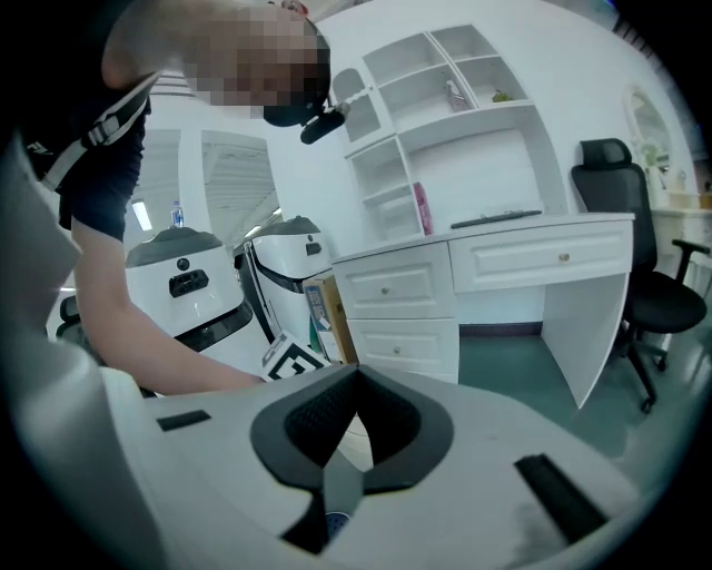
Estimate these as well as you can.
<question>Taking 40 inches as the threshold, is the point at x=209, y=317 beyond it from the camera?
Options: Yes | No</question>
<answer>No</answer>
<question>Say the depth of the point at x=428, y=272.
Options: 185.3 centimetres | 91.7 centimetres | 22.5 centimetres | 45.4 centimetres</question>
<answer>45.4 centimetres</answer>
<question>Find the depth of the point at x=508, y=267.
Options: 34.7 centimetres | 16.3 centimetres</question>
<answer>34.7 centimetres</answer>
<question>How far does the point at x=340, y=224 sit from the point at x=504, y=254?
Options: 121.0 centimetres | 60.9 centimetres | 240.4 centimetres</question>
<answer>121.0 centimetres</answer>
